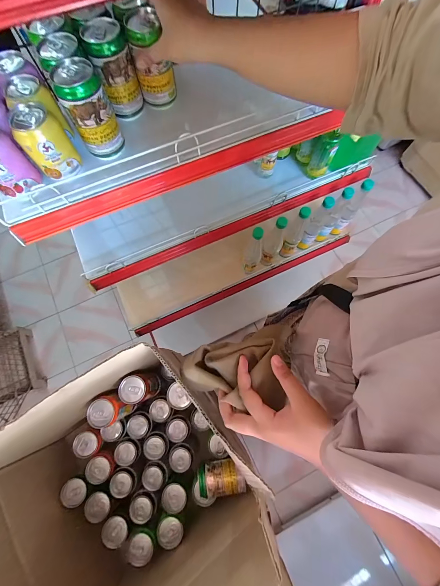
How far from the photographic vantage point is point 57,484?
58.5cm

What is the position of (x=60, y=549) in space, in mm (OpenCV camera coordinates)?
(-323, 521, 503)

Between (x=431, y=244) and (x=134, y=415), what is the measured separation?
2.271 ft

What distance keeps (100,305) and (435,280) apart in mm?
1340

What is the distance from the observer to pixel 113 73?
0.39 m

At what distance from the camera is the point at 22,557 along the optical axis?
17.78 inches

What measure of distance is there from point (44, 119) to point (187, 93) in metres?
0.26

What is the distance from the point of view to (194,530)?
1.914 ft

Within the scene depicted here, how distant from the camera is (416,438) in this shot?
0.17 metres

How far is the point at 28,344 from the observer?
1.17 m

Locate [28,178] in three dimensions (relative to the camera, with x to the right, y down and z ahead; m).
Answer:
(-0.294, -0.176, 0.380)

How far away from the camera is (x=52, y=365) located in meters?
1.19

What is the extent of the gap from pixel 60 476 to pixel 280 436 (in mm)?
627

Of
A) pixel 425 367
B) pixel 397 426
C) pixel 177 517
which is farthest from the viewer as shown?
pixel 177 517

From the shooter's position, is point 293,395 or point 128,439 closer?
point 293,395

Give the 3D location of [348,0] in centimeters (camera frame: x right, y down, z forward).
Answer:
(29.0, -66.3, 56.1)

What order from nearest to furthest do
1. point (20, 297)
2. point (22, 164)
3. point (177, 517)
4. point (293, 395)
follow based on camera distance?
point (293, 395) < point (22, 164) < point (177, 517) < point (20, 297)

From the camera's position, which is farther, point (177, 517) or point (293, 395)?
point (177, 517)

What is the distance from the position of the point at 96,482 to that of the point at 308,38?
889 mm

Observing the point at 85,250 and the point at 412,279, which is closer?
the point at 412,279

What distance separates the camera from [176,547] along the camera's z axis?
554 millimetres

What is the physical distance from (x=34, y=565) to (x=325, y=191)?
1078 millimetres

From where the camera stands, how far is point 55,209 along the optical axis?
403 millimetres
